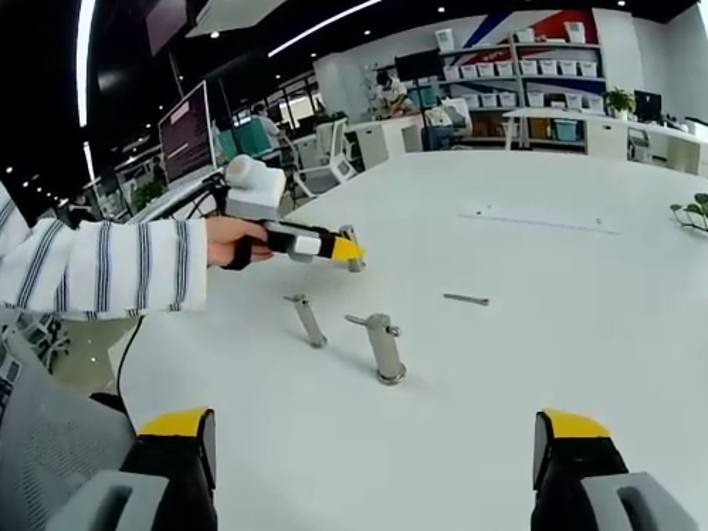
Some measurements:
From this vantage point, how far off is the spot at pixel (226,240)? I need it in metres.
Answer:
0.334
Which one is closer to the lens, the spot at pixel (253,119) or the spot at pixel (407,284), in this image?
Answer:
spot at pixel (407,284)
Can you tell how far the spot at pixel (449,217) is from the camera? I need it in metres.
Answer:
0.514
